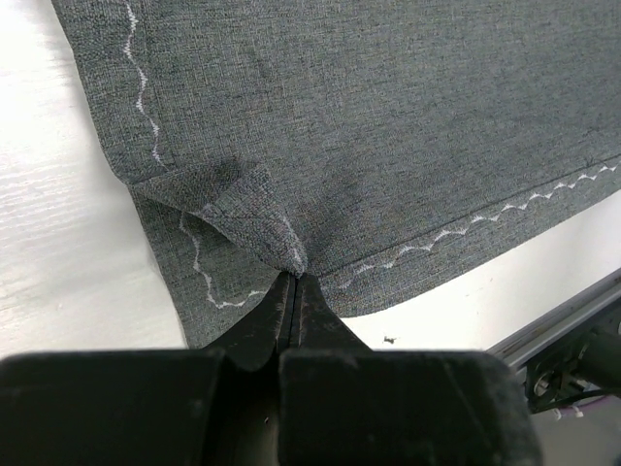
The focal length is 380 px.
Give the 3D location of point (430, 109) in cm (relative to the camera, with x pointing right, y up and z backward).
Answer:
(7.7, 8.5, -24.7)

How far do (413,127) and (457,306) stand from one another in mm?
159

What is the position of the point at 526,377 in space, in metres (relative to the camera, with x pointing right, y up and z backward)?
(0.236, -0.153, -0.416)

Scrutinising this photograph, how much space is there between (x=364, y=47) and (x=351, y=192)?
0.082m

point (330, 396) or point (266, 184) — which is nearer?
point (330, 396)

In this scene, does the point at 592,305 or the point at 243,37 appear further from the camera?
the point at 592,305

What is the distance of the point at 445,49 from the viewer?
0.239 m

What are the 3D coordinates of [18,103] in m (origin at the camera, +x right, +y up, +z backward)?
(-0.113, 0.052, -0.144)

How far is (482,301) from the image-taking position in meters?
0.334

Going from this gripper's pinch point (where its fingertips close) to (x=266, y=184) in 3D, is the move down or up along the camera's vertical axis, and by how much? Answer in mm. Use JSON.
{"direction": "up", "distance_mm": 40}

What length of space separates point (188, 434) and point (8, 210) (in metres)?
0.168

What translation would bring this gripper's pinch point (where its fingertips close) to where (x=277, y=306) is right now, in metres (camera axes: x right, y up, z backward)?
(-0.004, -0.003, 0.044)

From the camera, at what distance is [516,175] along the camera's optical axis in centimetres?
29.1

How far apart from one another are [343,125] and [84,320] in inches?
6.65

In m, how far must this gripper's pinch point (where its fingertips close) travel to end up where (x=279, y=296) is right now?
0.036

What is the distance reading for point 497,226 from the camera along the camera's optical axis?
0.927 feet

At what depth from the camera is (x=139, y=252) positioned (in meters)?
0.182

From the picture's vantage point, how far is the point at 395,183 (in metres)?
0.245

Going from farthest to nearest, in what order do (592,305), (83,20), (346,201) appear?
1. (592,305)
2. (346,201)
3. (83,20)

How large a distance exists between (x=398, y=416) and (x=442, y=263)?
24.3cm

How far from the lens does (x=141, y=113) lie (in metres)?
0.166

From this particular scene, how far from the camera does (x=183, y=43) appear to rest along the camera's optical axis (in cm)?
16.7

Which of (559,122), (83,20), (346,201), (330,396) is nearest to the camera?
(330,396)

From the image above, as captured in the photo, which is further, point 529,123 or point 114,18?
point 529,123

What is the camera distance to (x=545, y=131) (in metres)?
0.304

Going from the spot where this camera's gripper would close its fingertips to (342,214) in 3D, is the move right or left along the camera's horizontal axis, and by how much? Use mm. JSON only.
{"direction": "right", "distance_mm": 23}

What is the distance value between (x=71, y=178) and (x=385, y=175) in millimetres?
170
